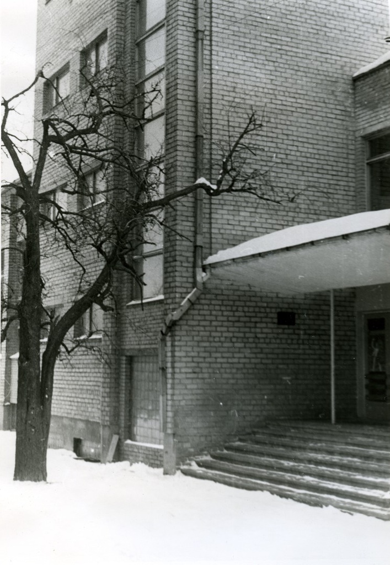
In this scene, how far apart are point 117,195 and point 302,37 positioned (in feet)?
15.7

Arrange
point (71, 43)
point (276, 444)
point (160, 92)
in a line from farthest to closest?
point (71, 43)
point (160, 92)
point (276, 444)

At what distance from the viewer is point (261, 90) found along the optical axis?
13.0 meters

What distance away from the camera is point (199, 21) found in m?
12.5

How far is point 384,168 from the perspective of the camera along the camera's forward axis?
1359 cm

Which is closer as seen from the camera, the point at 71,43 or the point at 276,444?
the point at 276,444

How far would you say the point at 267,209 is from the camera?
42.2 feet

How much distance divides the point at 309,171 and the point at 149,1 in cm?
482

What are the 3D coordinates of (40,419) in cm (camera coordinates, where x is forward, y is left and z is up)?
(1052, 230, -204)

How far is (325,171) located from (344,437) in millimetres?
5282

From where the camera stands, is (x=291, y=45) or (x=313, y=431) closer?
(x=313, y=431)

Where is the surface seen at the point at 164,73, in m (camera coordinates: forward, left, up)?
(13.19, 0.57, 3.90)

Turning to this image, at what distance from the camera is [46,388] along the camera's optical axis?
10.7m

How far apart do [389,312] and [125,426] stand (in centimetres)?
552

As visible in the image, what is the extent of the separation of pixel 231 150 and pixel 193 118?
64.1 inches

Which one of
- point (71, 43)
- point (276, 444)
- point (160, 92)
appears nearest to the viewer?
point (276, 444)

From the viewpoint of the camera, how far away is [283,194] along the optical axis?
1298 centimetres

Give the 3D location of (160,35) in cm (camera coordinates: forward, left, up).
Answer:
(1365, 67, 478)

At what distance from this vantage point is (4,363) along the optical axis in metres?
20.9

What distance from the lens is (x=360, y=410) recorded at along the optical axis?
42.9ft

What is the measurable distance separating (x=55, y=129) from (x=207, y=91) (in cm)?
310

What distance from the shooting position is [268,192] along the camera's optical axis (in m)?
12.9
